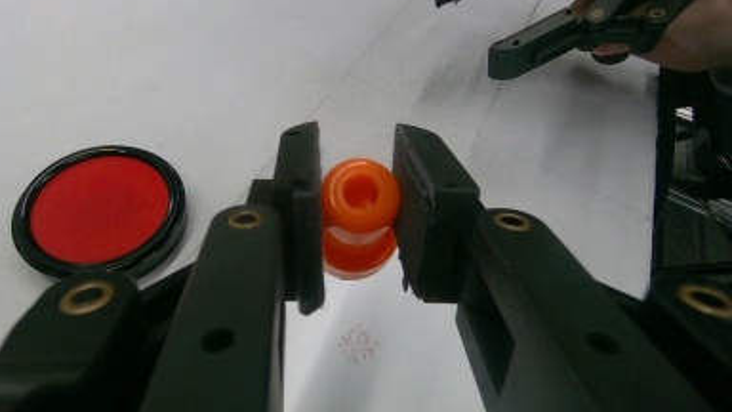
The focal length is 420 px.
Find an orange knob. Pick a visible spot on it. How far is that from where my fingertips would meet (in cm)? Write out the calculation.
Where the fingertips would meet: pixel (346, 180), depth ≈ 10.8 cm
Orange knob: pixel (359, 185), depth ≈ 10.3 cm
Ahead = object depth - fingertip depth = 10.3 - 10.8 = -0.5 cm
Right of the fingertips ≈ 0.3 cm
Down from the fingertips ≈ 0.1 cm
Straight-line distance = √(ahead² + right² + down²) = √((-0.5)² + 0.3² + 0.1²) = 0.6 cm
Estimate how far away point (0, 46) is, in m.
0.24
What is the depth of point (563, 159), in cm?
25.3
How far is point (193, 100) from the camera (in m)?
0.24
